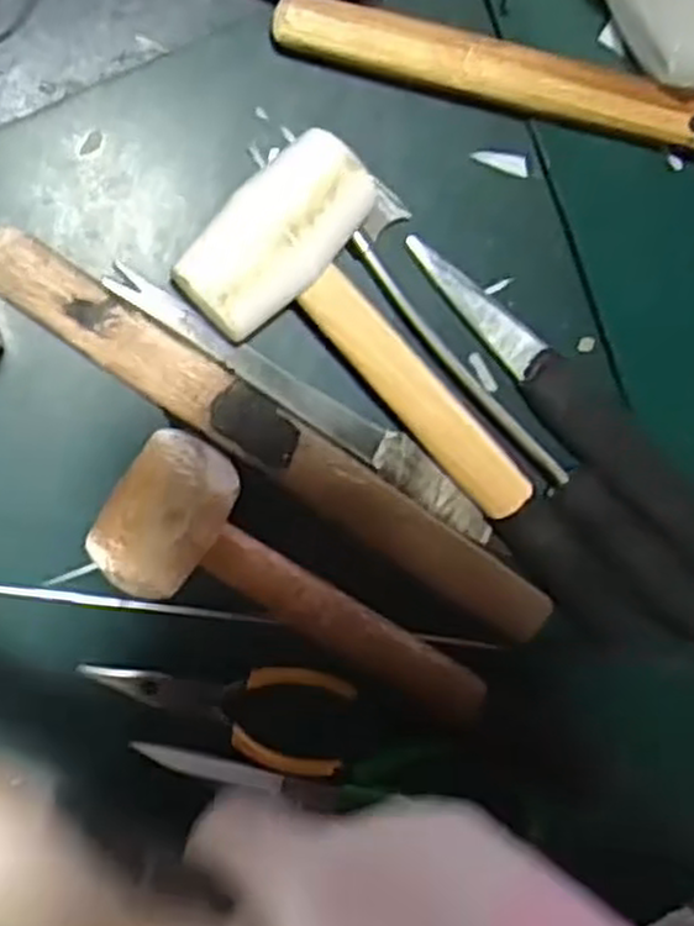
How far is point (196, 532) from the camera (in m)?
0.365
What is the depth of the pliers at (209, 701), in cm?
40.5
